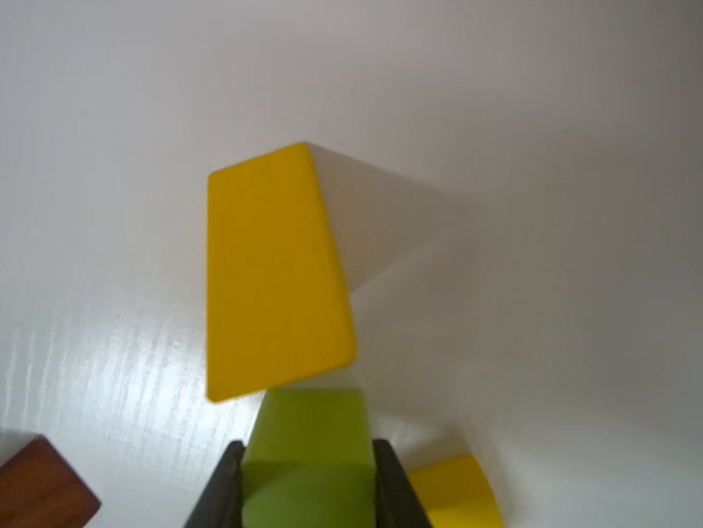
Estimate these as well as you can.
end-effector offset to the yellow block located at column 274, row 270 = Left: 0.007 metres / up: 0.048 metres / forward: 0.009 metres.
